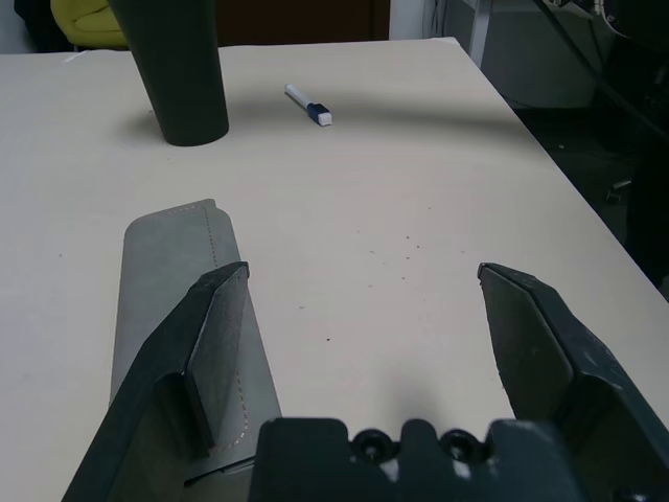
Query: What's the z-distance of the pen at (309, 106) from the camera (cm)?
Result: It's 40.1 cm away.
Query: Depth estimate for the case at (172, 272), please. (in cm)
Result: Roughly 19.4 cm from the viewpoint.
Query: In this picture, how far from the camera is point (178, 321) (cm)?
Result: Close to 9.3 cm.
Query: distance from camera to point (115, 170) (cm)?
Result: Maybe 33.4 cm.
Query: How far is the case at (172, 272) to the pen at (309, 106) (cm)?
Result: It's about 26.3 cm.
